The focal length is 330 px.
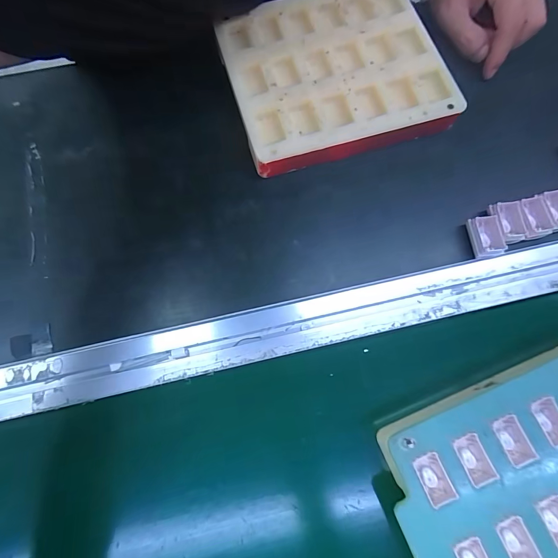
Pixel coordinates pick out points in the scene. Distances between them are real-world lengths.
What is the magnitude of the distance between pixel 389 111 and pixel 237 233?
0.17 metres

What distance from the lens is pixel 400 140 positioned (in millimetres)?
307

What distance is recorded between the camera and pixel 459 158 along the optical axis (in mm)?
318

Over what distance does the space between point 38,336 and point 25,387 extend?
40 mm

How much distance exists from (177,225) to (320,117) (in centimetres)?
16.2

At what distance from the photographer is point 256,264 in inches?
11.26

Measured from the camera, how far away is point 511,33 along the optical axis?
1.013 feet

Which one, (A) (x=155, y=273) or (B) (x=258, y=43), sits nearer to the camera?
(A) (x=155, y=273)

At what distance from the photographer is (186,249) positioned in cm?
28.8

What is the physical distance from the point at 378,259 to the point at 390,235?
26mm

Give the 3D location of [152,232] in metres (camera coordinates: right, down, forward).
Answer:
(-0.114, -0.042, 0.291)

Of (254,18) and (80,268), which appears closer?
(80,268)

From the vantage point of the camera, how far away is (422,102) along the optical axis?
29.9 centimetres

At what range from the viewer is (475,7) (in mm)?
318

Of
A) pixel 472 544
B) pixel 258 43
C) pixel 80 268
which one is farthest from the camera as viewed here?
pixel 258 43

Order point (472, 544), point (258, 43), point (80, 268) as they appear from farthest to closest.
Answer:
1. point (258, 43)
2. point (80, 268)
3. point (472, 544)

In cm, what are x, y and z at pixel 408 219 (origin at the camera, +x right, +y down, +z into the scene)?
(11.6, -5.4, 29.7)

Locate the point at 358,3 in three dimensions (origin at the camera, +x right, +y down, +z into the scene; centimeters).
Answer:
(8.1, -28.3, 33.4)

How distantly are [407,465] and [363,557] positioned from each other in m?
0.11

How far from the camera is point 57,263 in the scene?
280 mm

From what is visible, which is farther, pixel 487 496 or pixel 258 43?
pixel 258 43

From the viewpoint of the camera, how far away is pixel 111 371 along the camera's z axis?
0.26 m

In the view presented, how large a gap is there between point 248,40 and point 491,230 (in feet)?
0.95
